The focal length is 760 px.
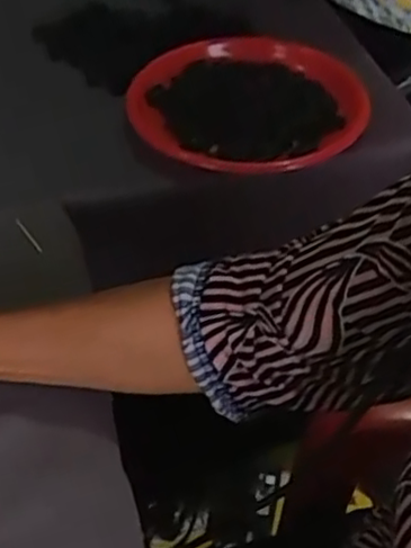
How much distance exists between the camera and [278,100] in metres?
0.768

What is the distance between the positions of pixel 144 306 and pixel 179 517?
51.0cm

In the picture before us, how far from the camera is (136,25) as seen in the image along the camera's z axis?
876 millimetres

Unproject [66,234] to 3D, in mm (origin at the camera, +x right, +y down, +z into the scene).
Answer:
(-118, -33, 663)

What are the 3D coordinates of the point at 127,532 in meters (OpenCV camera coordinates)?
(-0.046, 0.152, 0.438)

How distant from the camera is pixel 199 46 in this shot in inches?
31.84

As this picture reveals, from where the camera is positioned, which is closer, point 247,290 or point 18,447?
point 247,290

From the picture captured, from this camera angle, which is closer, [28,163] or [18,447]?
[18,447]

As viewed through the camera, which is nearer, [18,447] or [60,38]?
[18,447]

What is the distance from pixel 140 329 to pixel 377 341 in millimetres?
151

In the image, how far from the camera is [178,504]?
2.961ft

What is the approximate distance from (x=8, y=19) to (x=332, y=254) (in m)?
0.638

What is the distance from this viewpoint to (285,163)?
68.8 cm

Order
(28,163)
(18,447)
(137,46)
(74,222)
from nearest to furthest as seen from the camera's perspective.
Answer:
(18,447)
(74,222)
(28,163)
(137,46)

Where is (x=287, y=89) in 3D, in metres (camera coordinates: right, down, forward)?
(0.084, -0.187, 0.787)

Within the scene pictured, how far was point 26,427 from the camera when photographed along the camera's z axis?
503 millimetres

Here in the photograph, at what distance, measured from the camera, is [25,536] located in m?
0.446

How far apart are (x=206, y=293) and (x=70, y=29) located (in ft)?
1.760

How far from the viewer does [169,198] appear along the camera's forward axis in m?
0.688

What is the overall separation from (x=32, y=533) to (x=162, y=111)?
44.6 cm

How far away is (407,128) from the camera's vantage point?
0.766 meters

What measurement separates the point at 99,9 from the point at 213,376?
0.591 m

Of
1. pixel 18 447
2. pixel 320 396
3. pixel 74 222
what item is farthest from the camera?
pixel 74 222
